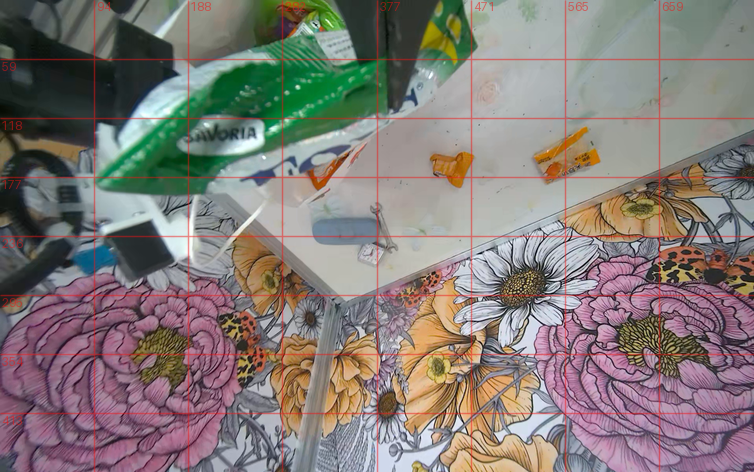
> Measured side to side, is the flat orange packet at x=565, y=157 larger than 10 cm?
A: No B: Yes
A: No
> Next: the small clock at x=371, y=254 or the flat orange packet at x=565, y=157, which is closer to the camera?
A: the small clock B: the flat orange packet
B: the flat orange packet
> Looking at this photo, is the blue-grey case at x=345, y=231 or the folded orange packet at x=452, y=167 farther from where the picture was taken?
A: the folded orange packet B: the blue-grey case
B: the blue-grey case
